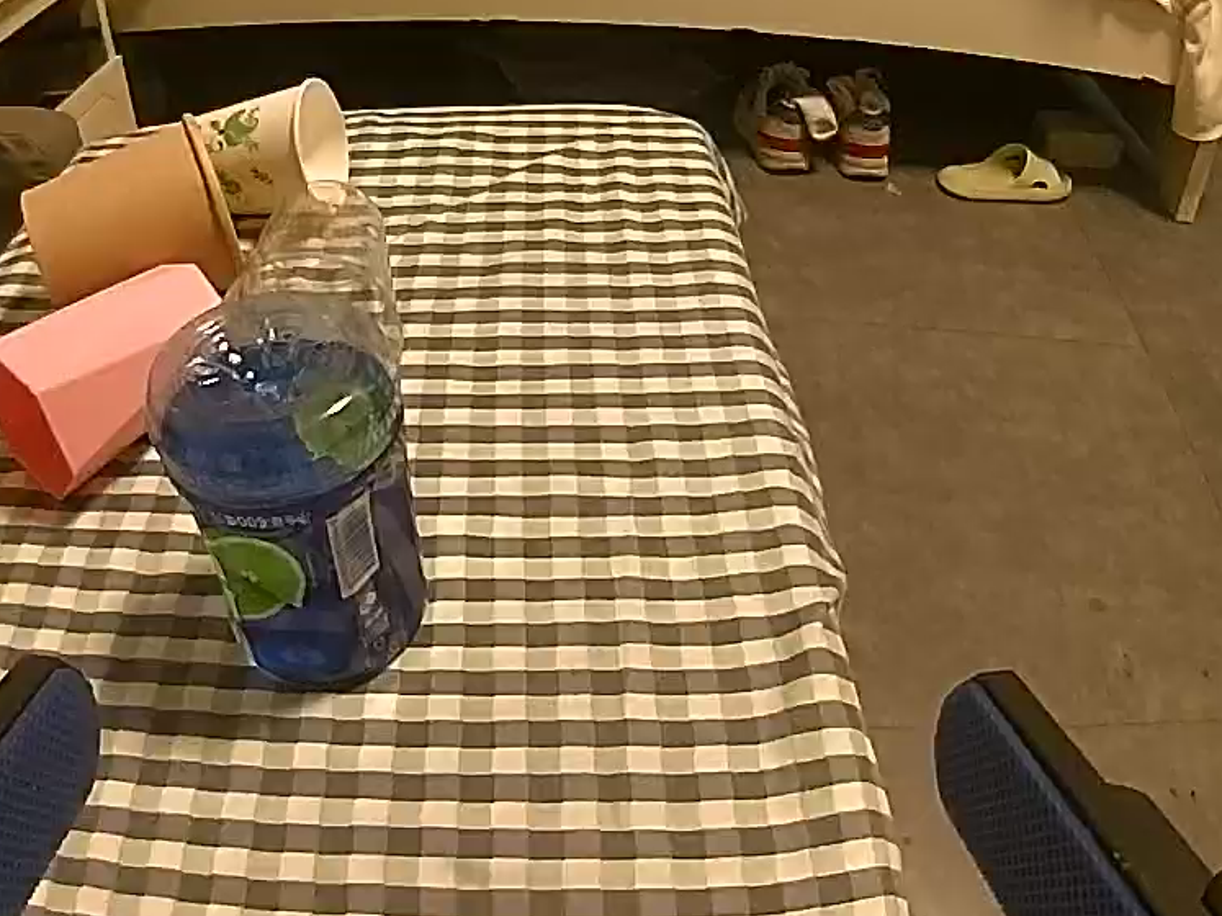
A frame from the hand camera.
A laser rangefinder at the camera fires one pulse that strikes both the bottle seen at 272,398 and the white printed cup seen at 280,139. Does the reflection off the bottle seen at 272,398 come back later?
(A) no
(B) yes
(A)
In a horizontally flipped print of this photo, which half, left or right, should you tell a friend to check for the bottle seen at 272,398?
(A) left
(B) right
(B)
